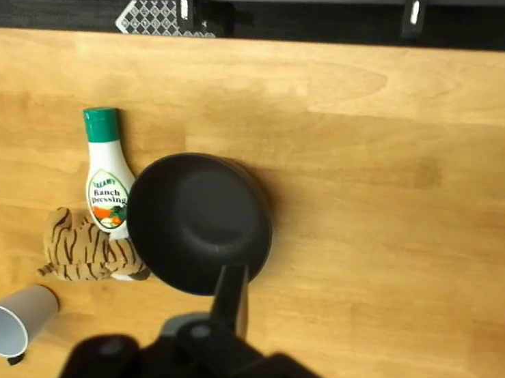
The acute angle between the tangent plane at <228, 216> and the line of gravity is 89 degrees.
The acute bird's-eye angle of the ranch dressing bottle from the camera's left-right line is 85 degrees.
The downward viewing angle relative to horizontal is 67 degrees.
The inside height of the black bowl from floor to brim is 2.2 inches.
